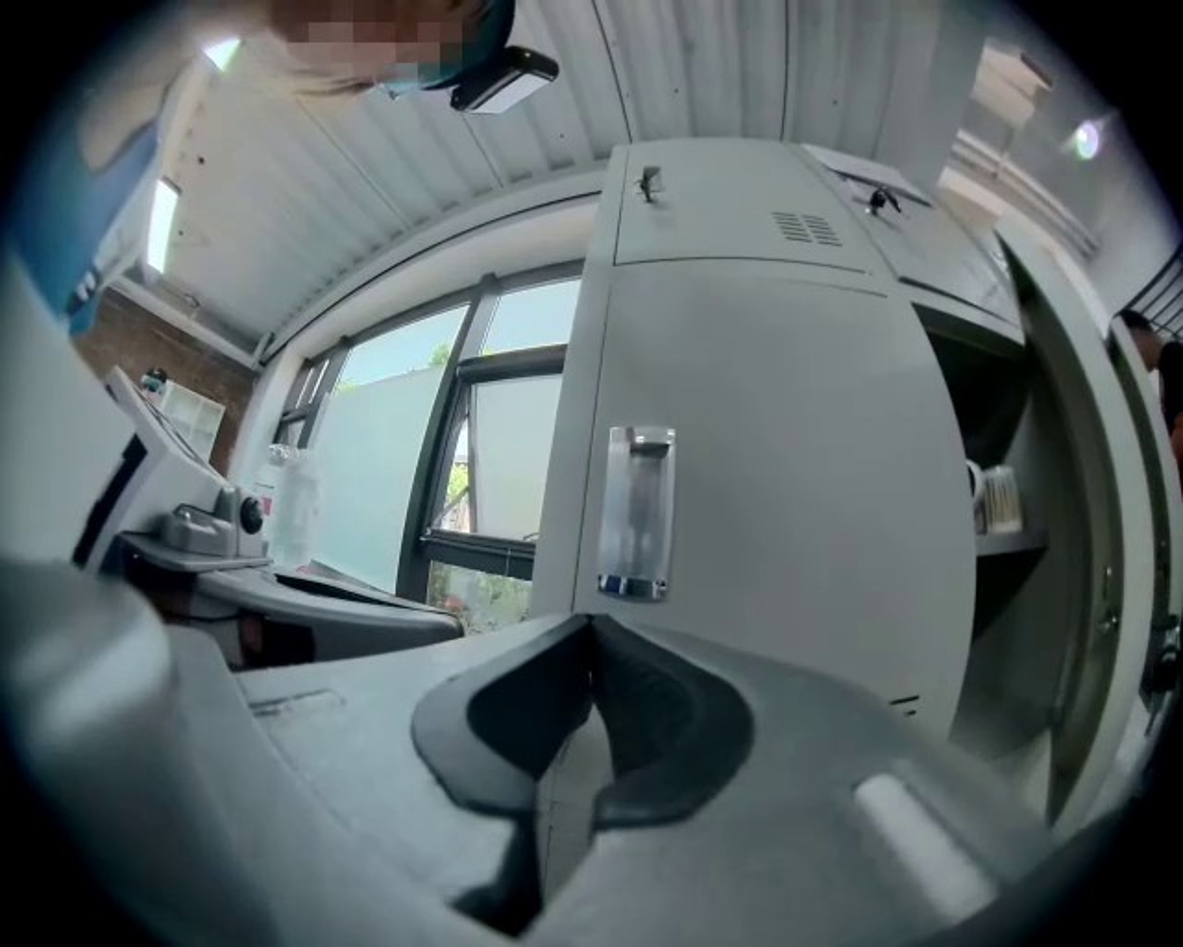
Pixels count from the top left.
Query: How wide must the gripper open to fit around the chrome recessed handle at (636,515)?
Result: 1.6 inches
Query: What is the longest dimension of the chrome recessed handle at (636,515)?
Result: 4.2 inches
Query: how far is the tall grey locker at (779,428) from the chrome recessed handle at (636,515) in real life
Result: 4.3 inches
